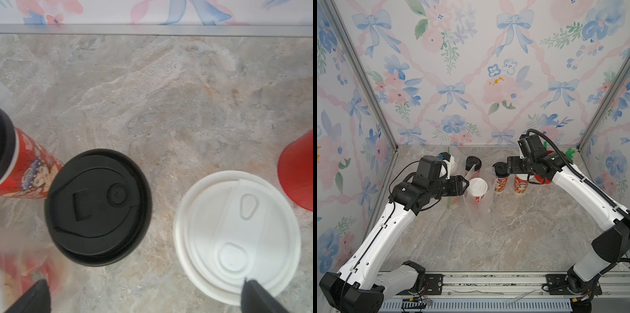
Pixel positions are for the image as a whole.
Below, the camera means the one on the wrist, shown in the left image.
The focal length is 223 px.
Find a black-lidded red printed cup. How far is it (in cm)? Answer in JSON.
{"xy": [98, 207], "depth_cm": 17.6}
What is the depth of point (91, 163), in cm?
18.6
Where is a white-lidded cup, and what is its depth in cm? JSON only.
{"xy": [235, 238], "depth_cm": 15.8}
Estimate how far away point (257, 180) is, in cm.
16.5
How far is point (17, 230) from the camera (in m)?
0.364
